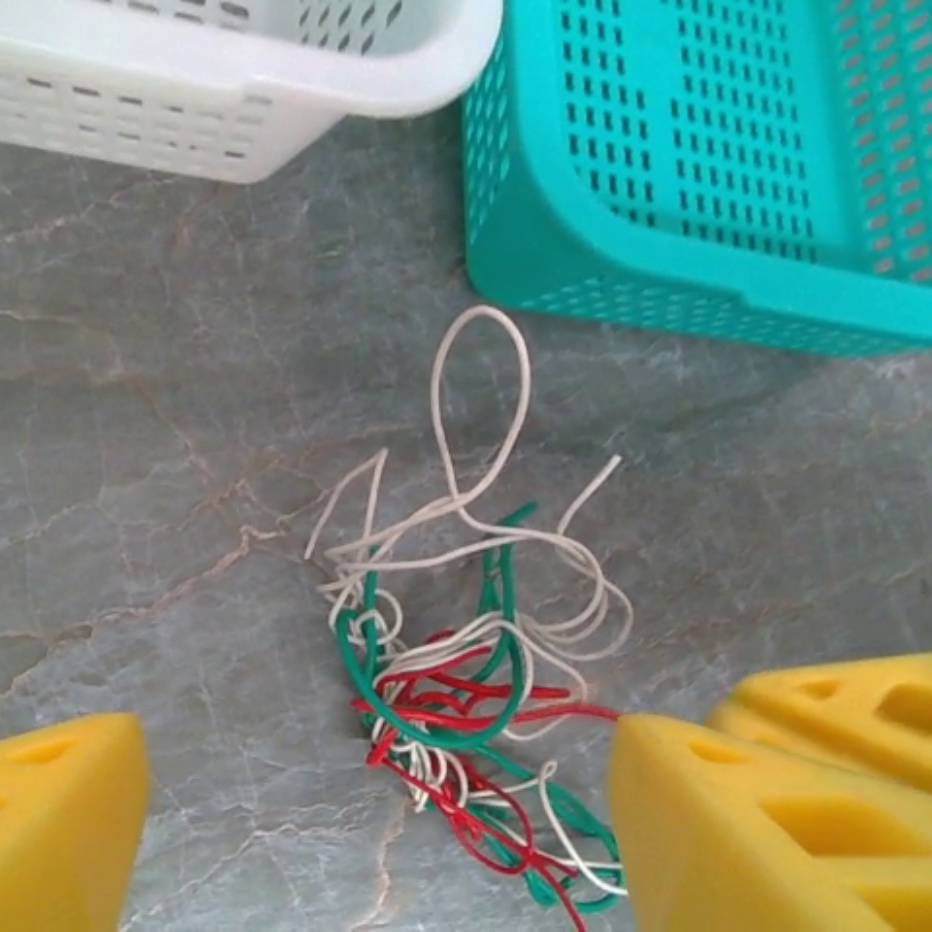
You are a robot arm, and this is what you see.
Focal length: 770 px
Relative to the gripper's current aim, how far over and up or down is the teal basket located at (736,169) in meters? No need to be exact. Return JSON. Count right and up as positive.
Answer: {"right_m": 0.16, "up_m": 0.04}
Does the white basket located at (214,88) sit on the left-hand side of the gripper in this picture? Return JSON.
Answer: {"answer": true}
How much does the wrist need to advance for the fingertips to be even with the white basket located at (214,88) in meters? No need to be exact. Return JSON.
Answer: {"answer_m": 0.11}
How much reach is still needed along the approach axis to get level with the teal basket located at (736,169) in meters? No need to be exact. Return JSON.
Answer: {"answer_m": 0.30}
